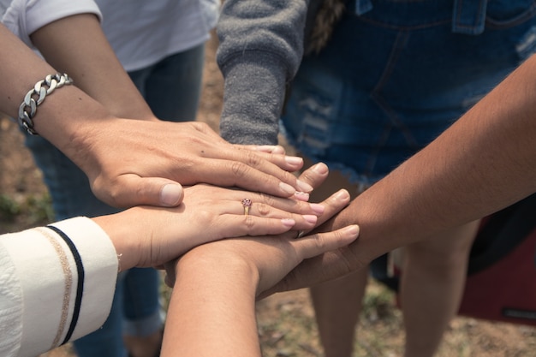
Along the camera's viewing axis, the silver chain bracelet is 35 inches out.
